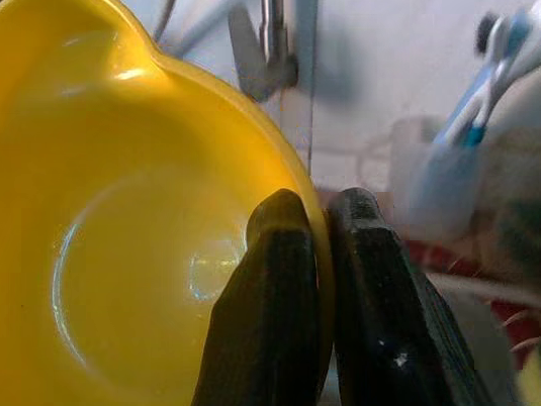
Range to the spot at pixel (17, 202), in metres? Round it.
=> 0.14
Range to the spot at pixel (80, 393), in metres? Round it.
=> 0.14
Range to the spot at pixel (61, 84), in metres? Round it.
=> 0.13
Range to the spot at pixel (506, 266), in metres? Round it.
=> 0.26
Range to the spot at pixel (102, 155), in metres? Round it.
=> 0.14
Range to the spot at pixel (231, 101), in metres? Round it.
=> 0.09
